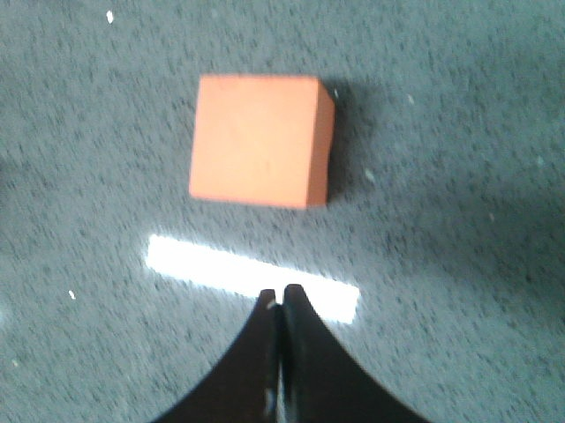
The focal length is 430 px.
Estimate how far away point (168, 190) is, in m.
0.28
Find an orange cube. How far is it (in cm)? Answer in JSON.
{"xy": [263, 127], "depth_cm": 20.5}
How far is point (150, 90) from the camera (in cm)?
28.7
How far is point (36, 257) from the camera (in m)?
0.31
